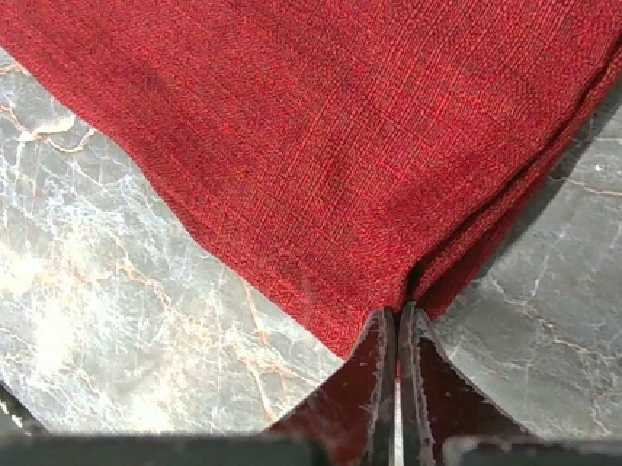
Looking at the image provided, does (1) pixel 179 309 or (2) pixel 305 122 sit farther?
(1) pixel 179 309

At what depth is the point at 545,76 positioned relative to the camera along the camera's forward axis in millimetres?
131

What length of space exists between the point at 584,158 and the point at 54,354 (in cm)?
21.6

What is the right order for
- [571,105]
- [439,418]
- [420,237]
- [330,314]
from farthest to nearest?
[330,314] → [420,237] → [571,105] → [439,418]

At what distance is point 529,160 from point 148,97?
11.9 cm

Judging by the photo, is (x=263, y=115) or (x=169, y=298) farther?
(x=169, y=298)

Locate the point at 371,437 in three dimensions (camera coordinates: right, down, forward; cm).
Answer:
(0.7, 2.5, 7.5)

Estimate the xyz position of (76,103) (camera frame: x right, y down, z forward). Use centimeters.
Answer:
(-7.6, -4.2, 22.1)

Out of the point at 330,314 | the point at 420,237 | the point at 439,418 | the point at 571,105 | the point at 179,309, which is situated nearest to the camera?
the point at 439,418

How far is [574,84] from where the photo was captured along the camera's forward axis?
5.04 inches

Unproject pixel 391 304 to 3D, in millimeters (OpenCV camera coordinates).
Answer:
(21, 18, 157)

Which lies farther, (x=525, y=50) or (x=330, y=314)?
(x=330, y=314)

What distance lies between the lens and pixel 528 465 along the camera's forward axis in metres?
0.03

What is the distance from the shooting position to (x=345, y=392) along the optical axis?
0.09 m

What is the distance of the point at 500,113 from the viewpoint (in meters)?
0.14

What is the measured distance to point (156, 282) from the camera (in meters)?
0.22

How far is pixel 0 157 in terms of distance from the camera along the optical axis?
26.3 cm

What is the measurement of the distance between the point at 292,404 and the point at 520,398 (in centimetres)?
7.3

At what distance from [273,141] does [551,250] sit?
80 mm

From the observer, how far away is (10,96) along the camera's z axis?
25.3 centimetres

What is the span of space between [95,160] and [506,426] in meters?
0.19

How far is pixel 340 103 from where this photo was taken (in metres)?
0.16

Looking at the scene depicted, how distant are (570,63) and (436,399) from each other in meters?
0.08
